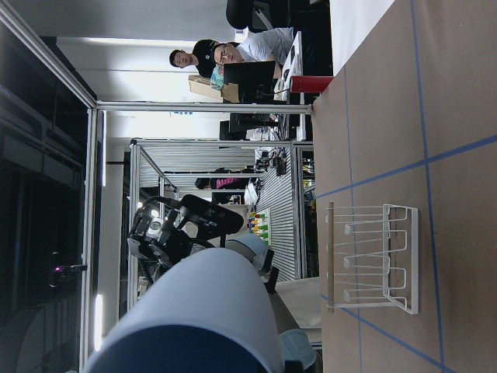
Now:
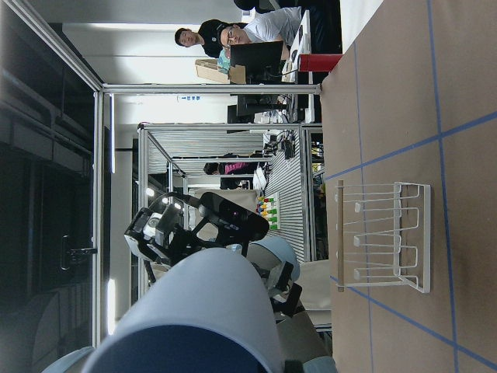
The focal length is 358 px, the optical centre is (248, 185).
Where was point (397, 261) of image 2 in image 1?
[386, 282]
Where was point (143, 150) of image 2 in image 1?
[135, 165]
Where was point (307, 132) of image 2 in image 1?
[298, 150]
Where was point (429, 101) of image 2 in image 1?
[416, 127]
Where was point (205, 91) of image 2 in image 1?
[198, 109]
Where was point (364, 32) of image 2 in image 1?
[354, 57]
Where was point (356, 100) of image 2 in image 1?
[346, 122]
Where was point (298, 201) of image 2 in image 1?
[289, 218]
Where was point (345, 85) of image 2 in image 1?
[336, 107]
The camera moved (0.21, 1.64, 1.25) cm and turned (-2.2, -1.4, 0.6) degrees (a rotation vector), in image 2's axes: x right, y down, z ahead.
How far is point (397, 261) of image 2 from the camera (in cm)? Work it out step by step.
In image 1: (386, 282)
Lens distortion: small
Without the rotation = (386, 282) rotated by (2.2, 1.4, -0.6) degrees = (396, 267)
Disparity in y = 267 - 261 = 6 px, too small to triangulate
Estimated depth ~ 87.8 cm
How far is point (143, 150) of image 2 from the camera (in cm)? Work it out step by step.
In image 1: (135, 165)
Lens distortion: small
Without the rotation = (135, 165) rotated by (2.2, 1.4, -0.6) degrees = (144, 153)
Disparity in y = 153 - 150 = 3 px, too small to triangulate
Estimated depth ~ 200.9 cm
